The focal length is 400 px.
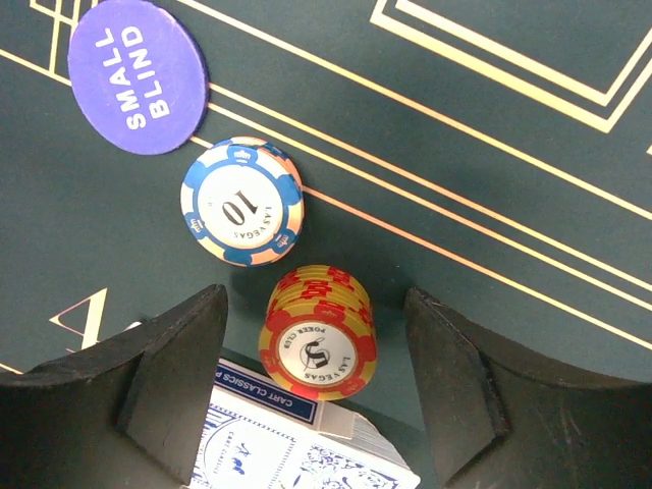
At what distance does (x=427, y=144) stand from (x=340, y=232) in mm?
42

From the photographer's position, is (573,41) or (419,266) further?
(419,266)

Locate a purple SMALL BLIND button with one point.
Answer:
[138, 74]

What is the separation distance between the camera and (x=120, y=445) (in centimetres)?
7.1

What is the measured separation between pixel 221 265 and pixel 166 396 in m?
0.071

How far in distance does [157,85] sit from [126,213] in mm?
52

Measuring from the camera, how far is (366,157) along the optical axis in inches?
5.22

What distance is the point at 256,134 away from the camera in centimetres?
13.5

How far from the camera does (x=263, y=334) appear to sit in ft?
0.459

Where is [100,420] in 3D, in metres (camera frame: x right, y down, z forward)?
(-0.036, 0.029, 0.064)

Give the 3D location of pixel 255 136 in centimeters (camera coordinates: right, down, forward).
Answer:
(-2.3, -3.6, 13.5)

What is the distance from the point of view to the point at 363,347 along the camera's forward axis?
133mm

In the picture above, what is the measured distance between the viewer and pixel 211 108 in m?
0.134

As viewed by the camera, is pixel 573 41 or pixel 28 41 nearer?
pixel 573 41

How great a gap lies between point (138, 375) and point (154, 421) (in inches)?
0.58

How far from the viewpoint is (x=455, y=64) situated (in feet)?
0.387

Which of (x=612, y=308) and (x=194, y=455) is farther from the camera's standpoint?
(x=612, y=308)

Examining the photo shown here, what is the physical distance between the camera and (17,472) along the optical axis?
2.04 inches
